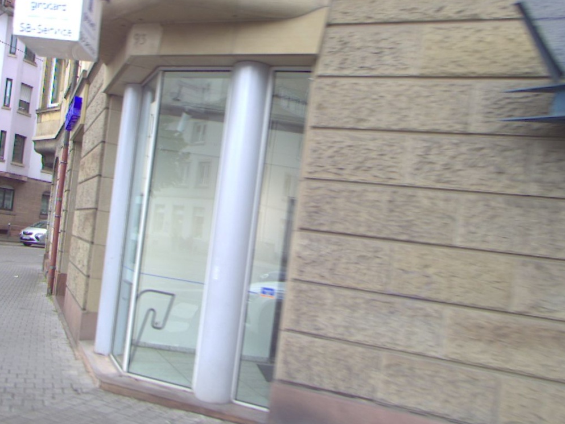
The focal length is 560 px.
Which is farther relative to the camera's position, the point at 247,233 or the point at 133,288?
the point at 133,288

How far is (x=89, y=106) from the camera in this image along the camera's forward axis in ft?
27.2

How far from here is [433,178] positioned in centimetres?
413

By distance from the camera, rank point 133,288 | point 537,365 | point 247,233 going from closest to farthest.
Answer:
point 537,365 → point 247,233 → point 133,288

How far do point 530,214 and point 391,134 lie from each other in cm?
109

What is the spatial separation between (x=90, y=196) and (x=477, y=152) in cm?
467

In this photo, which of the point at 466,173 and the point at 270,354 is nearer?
the point at 466,173

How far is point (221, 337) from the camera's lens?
4671mm

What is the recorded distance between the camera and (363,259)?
13.9 feet

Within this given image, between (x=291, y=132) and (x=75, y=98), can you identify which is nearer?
(x=291, y=132)

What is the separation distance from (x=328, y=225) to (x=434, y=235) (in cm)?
77

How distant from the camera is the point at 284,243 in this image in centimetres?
700

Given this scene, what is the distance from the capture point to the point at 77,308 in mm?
6909

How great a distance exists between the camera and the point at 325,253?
434cm

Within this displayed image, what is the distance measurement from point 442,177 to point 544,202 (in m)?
0.67

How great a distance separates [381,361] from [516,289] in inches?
40.7

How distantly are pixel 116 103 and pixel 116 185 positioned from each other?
3.83 ft

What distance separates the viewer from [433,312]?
4.06m

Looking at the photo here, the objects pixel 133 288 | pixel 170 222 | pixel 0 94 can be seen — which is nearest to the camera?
pixel 133 288

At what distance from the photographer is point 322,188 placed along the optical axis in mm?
4377

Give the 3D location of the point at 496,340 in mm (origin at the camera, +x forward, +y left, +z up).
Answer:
(3910, -1449, -848)

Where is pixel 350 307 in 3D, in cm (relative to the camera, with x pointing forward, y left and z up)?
(424, -50, -69)

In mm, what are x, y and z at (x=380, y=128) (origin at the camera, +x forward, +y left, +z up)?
(4284, -714, 590)
